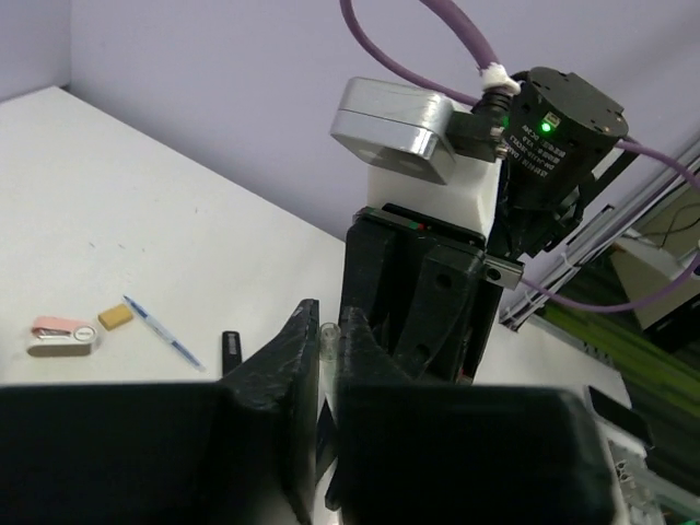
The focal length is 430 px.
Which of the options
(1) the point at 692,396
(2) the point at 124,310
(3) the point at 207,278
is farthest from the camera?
(1) the point at 692,396

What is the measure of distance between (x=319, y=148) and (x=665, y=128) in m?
0.547

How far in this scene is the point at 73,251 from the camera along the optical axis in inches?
22.61

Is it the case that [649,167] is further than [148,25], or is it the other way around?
[148,25]

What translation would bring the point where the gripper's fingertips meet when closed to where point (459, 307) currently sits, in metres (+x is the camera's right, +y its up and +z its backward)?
(0.050, 0.000, -0.023)

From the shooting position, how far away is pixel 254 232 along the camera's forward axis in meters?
0.756

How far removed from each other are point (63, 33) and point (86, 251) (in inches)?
17.91

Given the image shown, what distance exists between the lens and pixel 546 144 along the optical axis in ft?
0.664

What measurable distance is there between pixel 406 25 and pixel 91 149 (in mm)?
554

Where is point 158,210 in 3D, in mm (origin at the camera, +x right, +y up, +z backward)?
(-311, 91, -692)

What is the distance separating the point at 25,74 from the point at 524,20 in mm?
811

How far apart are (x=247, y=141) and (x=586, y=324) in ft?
9.133

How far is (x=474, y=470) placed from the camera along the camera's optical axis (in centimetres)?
3.0

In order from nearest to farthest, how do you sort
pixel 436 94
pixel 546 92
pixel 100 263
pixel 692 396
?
pixel 436 94 < pixel 546 92 < pixel 100 263 < pixel 692 396

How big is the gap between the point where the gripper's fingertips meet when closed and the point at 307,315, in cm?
2.0

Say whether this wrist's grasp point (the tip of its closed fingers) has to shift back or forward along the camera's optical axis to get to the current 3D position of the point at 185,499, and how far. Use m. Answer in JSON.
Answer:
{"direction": "back", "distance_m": 0.115}

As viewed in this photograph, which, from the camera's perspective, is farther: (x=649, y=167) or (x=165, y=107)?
(x=165, y=107)

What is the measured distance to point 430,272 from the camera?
17.4cm

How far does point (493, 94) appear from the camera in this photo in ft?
0.504

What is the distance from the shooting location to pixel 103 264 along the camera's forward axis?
580 mm

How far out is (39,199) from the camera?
1.991 feet

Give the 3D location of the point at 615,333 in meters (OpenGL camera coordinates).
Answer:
(1.843, -0.463, -2.959)

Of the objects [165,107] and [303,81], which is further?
[165,107]

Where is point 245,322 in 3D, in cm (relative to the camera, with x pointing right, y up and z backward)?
(-15.1, -8.0, -61.8)

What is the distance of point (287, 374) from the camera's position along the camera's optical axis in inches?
3.33

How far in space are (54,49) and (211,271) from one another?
51.4 centimetres

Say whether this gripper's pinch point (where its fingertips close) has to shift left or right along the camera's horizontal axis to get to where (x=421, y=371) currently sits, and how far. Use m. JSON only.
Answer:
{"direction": "right", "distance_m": 0.037}
